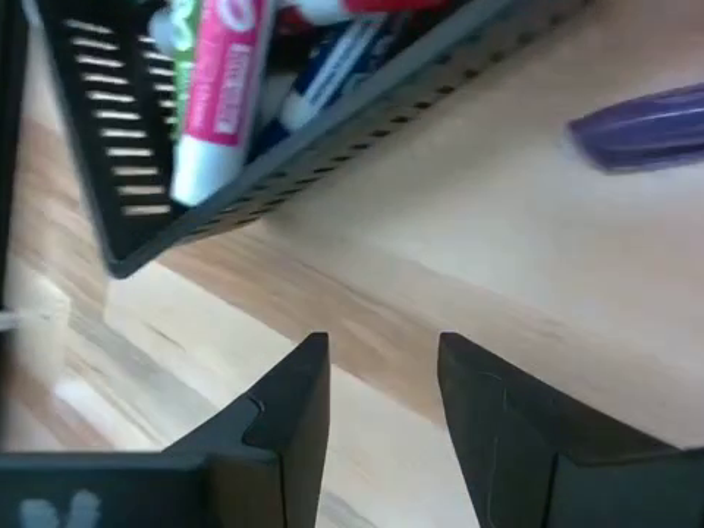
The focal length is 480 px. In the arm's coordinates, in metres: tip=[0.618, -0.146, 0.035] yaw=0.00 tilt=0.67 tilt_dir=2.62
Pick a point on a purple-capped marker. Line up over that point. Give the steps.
Purple-capped marker: at (684, 125)
Spot straight below the gripper: (446, 324)
Gap right in the image ≈ 0.055 m
Gap up in the image ≈ 0.048 m
Image right, in the arm's axes = (cos(yaw), sin(yaw)) = (cos(0.00), sin(0.00)) = (1.000, 0.000)
Image up, in the arm's axes = (-sin(yaw), cos(yaw)) = (0.000, 1.000)
Move = gap right × image right + gap up × image up = 0.055 × (1.000, 0.000) + 0.048 × (0.000, 1.000) = (0.055, 0.048) m
New position = tip + move = (0.618, -0.146) + (0.055, 0.048) = (0.673, -0.098) m
Distance to move = √(0.055² + 0.048²) = 0.073 m
Lined up before the move (within 0.02 m)? 0.073 ≥ 0.02, so no
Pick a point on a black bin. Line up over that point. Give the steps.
Black bin: at (113, 81)
Spot straight below the gripper: (446, 324)
Gap right in the image ≈ -0.101 m
Gap up in the image ≈ 0.077 m
Image right, in the arm's axes = (cos(yaw), sin(yaw)) = (cos(0.00), sin(0.00)) = (1.000, 0.000)
Image up, in the arm's axes = (-sin(yaw), cos(yaw)) = (0.000, 1.000)
Move = gap right × image right + gap up × image up = -0.101 × (1.000, 0.000) + 0.077 × (0.000, 1.000) = (-0.101, 0.077) m
New position = tip + move = (0.618, -0.146) + (-0.101, 0.077) = (0.517, -0.069) m
Distance to move = √((-0.101)² + 0.077²) = 0.127 m
Lined up before the move (within 0.02 m)? 0.127 ≥ 0.02, so no
